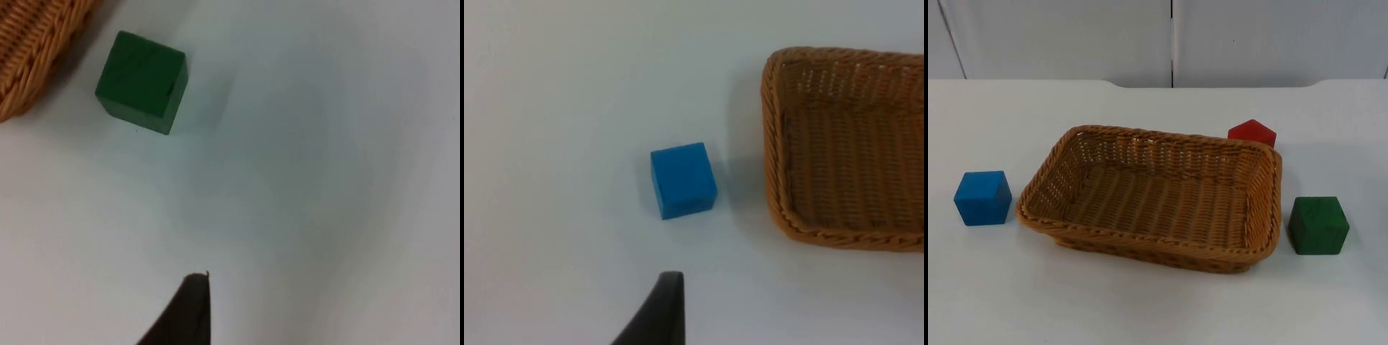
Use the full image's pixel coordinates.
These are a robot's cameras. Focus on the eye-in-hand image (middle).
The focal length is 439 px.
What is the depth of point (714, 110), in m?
0.465
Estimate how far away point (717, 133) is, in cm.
45.4
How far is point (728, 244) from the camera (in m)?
0.406
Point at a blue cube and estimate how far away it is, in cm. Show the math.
Pixel: (682, 180)
Edge pixels: (676, 146), (691, 213)
Apparent size = √((691 - 676)² + (213 - 146)²) = 69 px
True size ≈ 6.4 cm
Depth = focal length · true size / apparent size = 439 · 6.4 / 69 = 40.7 cm
